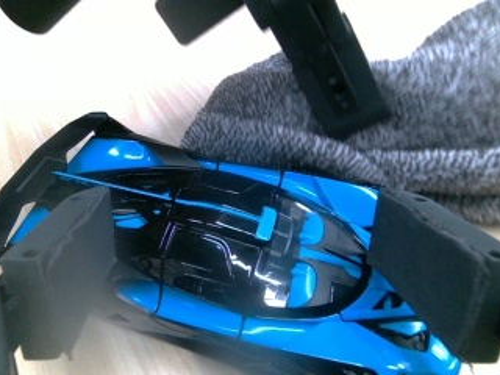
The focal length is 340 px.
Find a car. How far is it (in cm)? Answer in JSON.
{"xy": [241, 274], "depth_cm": 9.3}
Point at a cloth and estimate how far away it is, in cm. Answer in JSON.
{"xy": [455, 149], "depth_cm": 11.7}
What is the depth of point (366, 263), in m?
0.097
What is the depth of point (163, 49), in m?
0.231
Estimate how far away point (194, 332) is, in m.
0.091
